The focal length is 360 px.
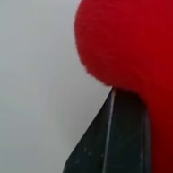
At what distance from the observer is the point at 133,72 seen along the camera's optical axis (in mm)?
69

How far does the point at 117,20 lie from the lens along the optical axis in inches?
2.78

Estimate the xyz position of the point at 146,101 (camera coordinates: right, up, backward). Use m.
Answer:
(0.012, -0.003, -0.069)

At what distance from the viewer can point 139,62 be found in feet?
0.223

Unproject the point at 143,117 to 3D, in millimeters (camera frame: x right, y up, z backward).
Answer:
(11, -6, -67)

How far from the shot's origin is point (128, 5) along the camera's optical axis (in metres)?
0.070

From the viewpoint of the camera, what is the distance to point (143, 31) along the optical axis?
0.223 ft

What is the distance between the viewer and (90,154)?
0.064 m

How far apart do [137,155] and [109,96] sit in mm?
17

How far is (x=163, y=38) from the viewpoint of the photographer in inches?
2.62

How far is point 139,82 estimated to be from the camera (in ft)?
0.225
